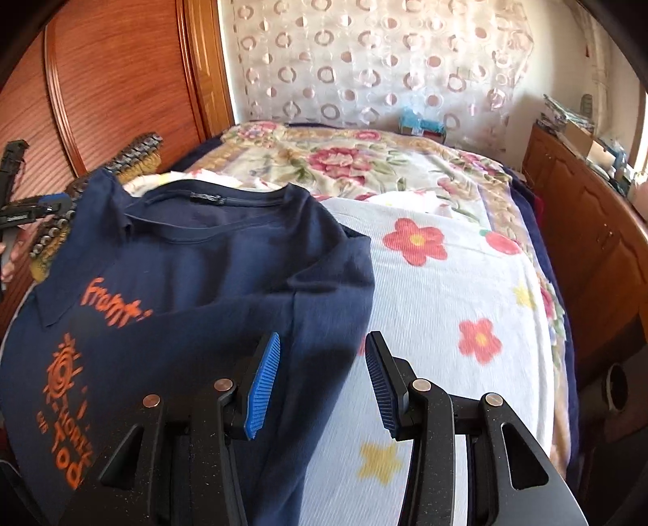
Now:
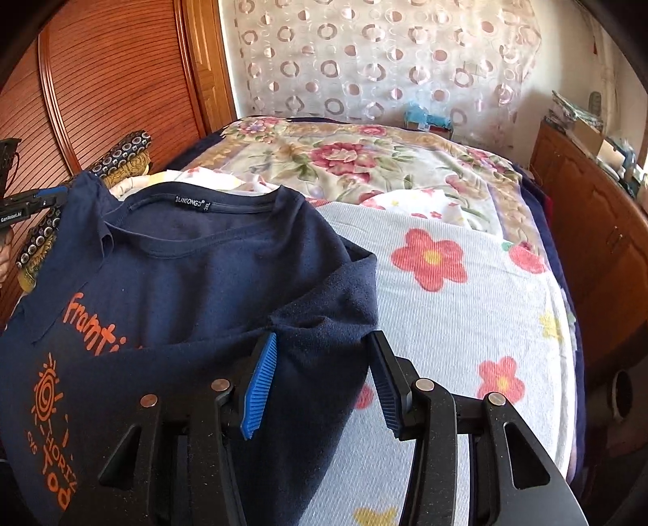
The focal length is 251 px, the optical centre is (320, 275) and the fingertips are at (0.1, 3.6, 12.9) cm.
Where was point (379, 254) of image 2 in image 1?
[373, 237]
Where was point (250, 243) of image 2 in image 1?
[264, 229]
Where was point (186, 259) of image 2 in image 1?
[207, 243]
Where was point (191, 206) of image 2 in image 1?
[206, 201]
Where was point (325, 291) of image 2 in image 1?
[328, 261]
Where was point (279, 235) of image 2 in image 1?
[290, 222]
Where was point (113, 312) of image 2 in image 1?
[137, 290]
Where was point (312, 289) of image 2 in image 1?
[321, 261]
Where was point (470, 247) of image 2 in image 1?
[450, 232]
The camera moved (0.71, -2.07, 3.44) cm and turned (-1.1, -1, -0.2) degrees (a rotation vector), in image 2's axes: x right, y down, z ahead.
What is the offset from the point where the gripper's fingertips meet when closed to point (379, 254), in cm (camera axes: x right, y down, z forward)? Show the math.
In image 1: (373, 237)
Lens distortion: small
Without the rotation = (373, 237) rotated by (1.1, 1, 0.2) degrees = (378, 232)
Shift in y = 232 - 254 = -22 px
Pixels from centre = 232 - 275 = -43 px
Depth = (focal length * move down - pixels from centre * move ahead) / shift = (251 * (-2.07) - (-43) * 3.44) / (-22) = (-519.57 - (-147.92)) / (-22) = -371.65 / (-22) = 16.9 cm
Right of the camera = (x - centre x) * depth / focal length = (379 - 320) * 16.9 / 251 = 4.0 cm
Down from the camera = (y - centre y) * depth / focal length = (254 - 275) * 16.9 / 251 = -1.4 cm
From the fingertips = (right, down, depth) - fingertips = (4.0, -1.4, 16.9) - (0.1, 3.6, 12.9) = (3.9, -5.0, 4.0) cm
Would closing now pinch that exact spot? no
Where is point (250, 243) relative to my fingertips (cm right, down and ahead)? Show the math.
In image 1: (264, 229)
Lens distortion: small
Without the rotation = (264, 229) rotated by (1.1, 1, 0.2) degrees = (269, 224)
Shift in x = 269 - 250 = 19 px
Pixels from centre = 269 - 320 = -51 px
Depth = (focal length * move right - pixels from centre * move ahead) / shift = (251 * 0.71 - (-51) * 3.44) / 19 = (178.21 - (-175.44)) / 19 = 353.65 / 19 = 18.6 cm
Right of the camera ~ -5.4 cm
Down from the camera ~ -2.5 cm
From the fingertips = (right, down, depth) - fingertips = (-5.4, -2.5, 18.6) - (0.1, 3.6, 12.9) = (-5.5, -6.1, 5.7) cm
Would closing now pinch that exact spot? no
